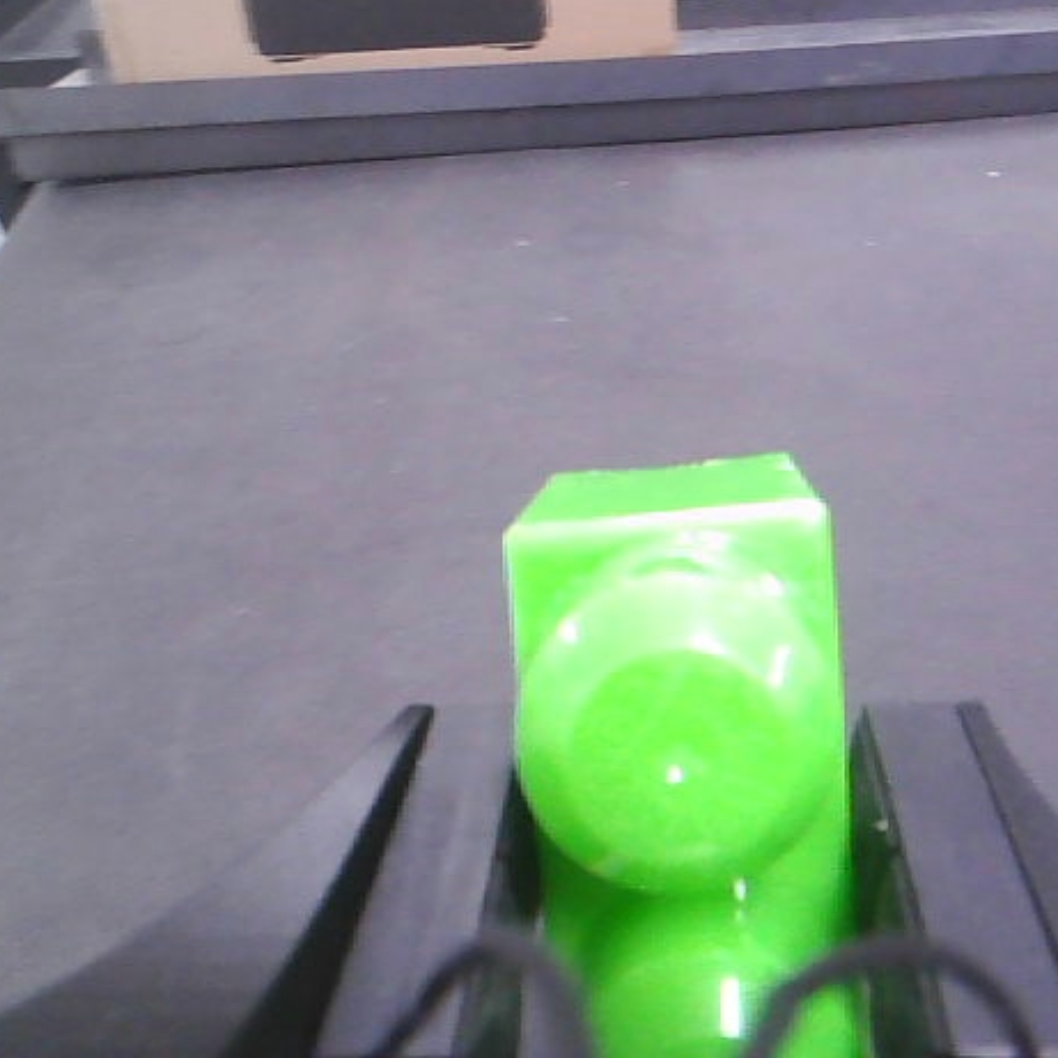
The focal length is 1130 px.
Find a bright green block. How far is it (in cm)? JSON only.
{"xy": [680, 730], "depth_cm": 9.6}
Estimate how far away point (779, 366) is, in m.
0.756
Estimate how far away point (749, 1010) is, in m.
0.101
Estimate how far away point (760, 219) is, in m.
0.925
